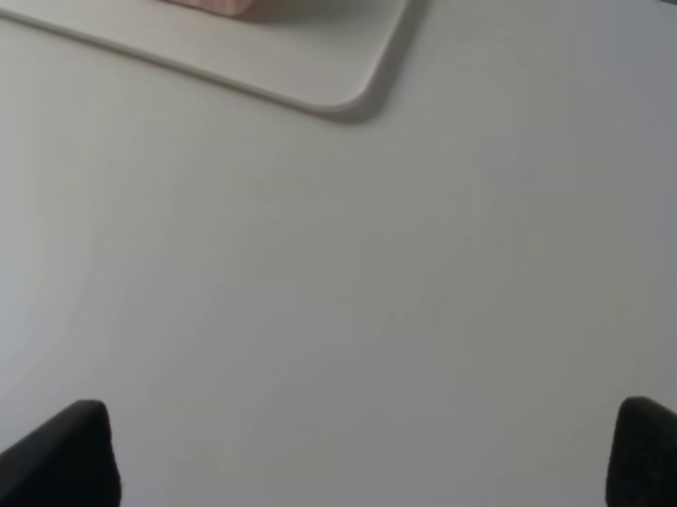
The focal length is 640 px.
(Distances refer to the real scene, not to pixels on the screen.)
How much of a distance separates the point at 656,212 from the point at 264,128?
291 millimetres

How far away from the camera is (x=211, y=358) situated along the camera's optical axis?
39.7 centimetres

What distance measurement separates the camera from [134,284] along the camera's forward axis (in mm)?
418

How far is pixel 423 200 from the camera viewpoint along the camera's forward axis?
45.9 centimetres

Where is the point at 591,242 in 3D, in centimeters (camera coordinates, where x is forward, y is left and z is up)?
(44.9, -17.3, 0.9)

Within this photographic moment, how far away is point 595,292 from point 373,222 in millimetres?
153

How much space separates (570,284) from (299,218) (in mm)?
187

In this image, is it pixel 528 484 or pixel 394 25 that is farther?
pixel 394 25

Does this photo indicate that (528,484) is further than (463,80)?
No

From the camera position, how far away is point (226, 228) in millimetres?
439

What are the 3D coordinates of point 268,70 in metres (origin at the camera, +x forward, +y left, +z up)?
(0.515, 0.058, 0.148)

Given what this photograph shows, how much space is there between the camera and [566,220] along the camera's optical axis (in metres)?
0.456

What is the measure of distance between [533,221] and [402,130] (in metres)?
0.120

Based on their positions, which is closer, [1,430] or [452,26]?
[1,430]

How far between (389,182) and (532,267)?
0.116m

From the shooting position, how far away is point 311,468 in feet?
1.213

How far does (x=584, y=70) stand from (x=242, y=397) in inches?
14.81

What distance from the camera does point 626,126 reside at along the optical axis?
50.2 centimetres

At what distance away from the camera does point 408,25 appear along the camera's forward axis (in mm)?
542

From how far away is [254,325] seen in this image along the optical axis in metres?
0.405

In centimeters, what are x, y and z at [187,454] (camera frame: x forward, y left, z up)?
(37.5, 8.9, -11.5)
